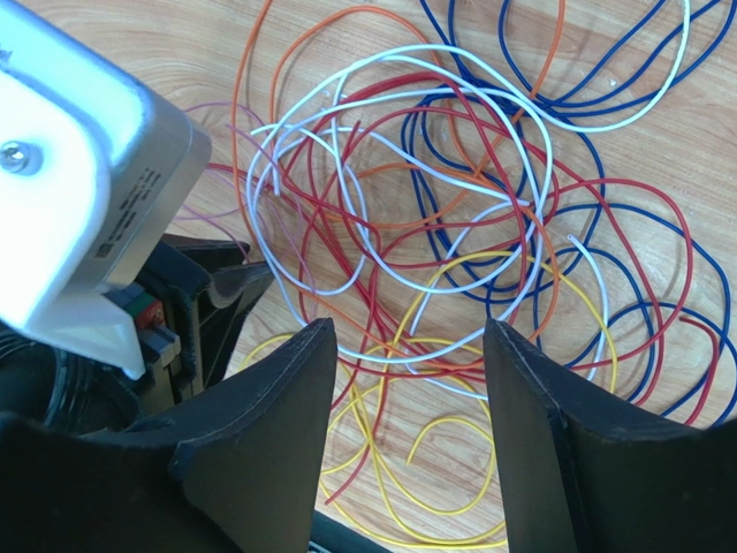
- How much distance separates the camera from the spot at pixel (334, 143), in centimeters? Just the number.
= 22.9
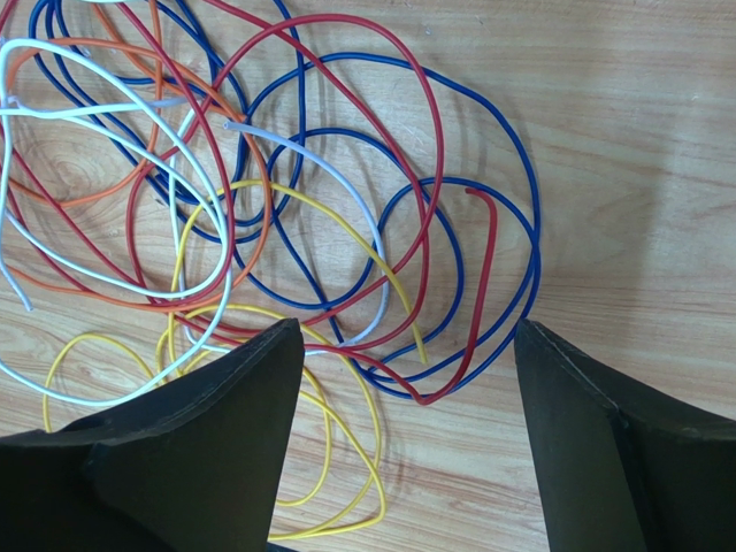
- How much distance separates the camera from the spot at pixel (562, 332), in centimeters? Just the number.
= 15.4
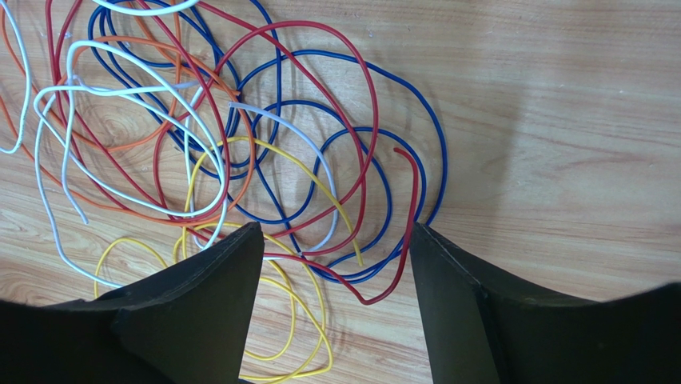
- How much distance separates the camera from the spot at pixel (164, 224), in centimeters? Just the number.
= 20.3
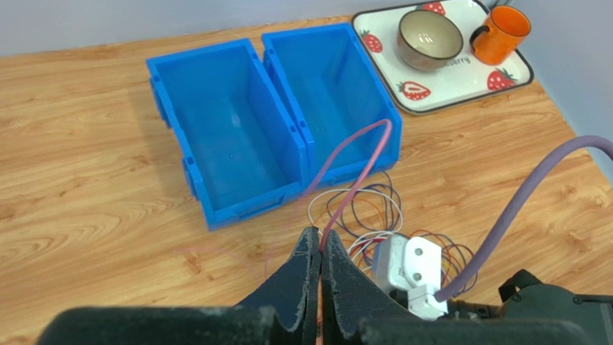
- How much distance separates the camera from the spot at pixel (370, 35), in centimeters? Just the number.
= 79.0
